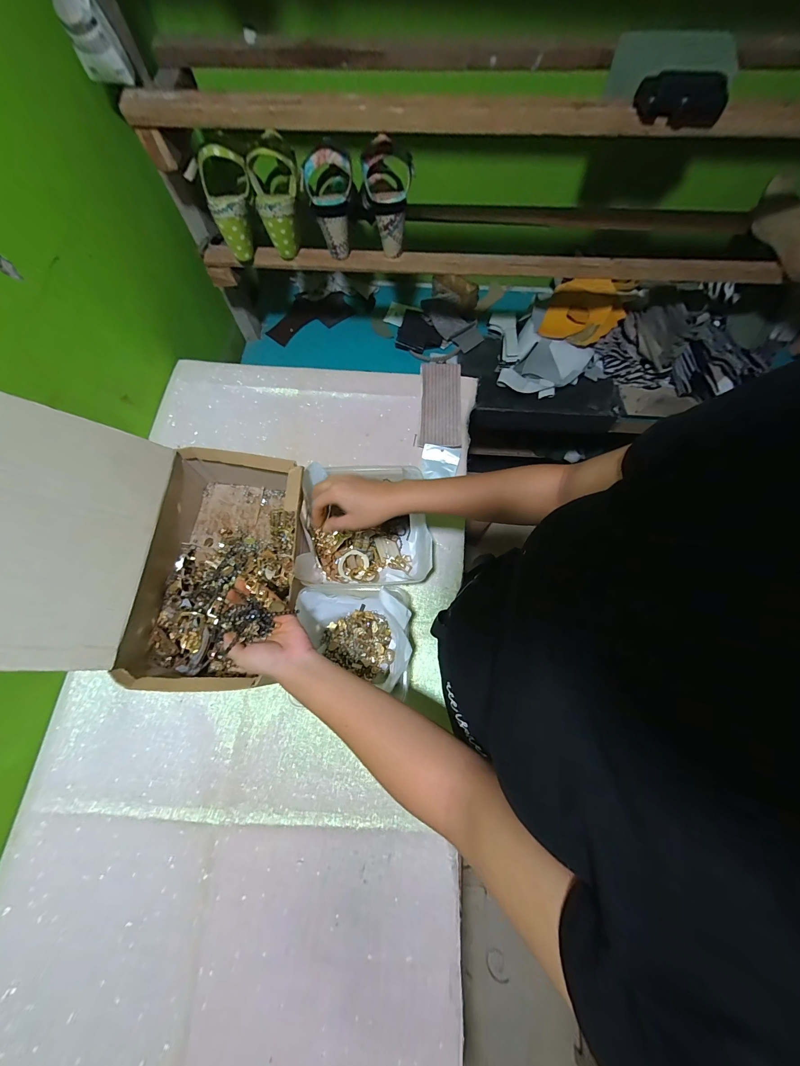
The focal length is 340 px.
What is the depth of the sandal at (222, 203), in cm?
58.3
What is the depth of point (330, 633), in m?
0.452
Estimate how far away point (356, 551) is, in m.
0.516
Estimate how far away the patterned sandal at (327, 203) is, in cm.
58.2
